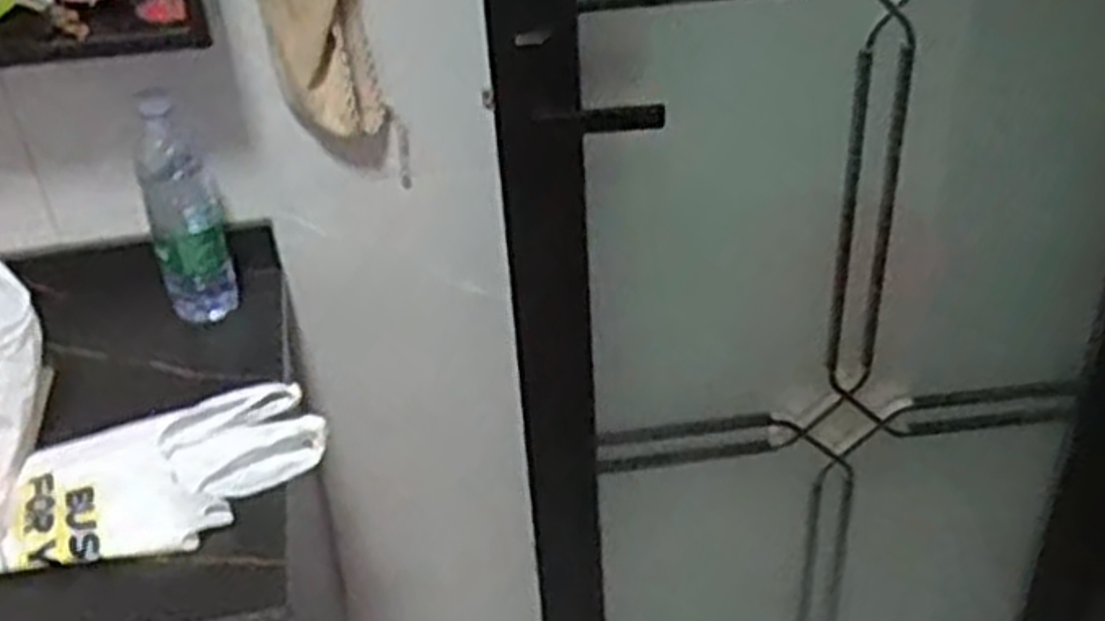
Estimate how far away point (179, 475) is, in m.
0.852
